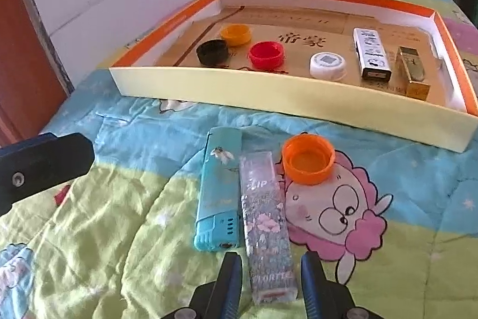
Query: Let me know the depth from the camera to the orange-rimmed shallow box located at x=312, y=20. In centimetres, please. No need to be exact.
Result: 31
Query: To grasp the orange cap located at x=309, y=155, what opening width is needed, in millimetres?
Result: 32
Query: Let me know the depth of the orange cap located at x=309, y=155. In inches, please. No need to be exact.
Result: 7
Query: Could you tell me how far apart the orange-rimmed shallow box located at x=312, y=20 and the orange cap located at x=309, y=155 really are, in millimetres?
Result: 228
